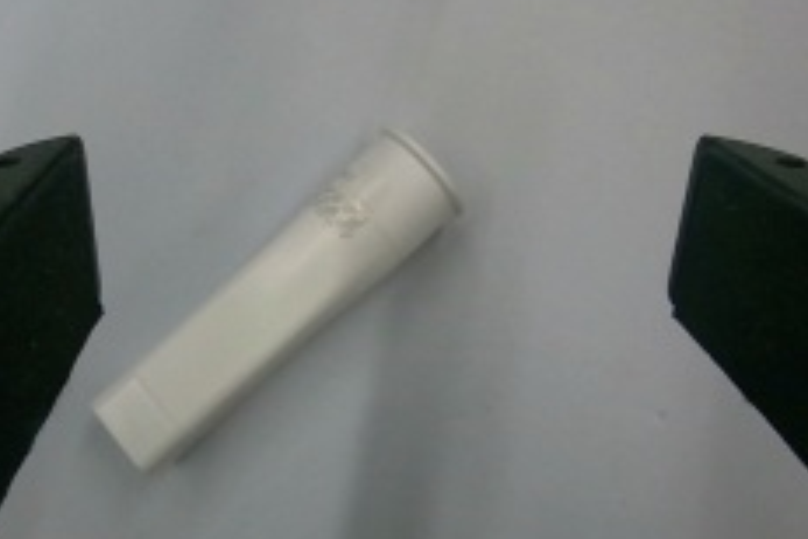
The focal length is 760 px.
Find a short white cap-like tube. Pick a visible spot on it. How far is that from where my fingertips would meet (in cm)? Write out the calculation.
Where the fingertips would meet: pixel (400, 224), depth ~ 11.2 cm
Short white cap-like tube: pixel (281, 299), depth ~ 15.9 cm
Forward = object depth - fingertip depth = 15.9 - 11.2 = 4.7 cm
Right of the fingertips ~ -2.0 cm
Down from the fingertips ~ 1.7 cm
Total distance = sqrt(forward**2 + right**2 + down**2) = sqrt(4.7**2 + (-2.0)**2 + 1.7**2) = 5.4 cm
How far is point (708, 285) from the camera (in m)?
0.100
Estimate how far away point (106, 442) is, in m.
0.177
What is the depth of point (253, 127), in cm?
19.2
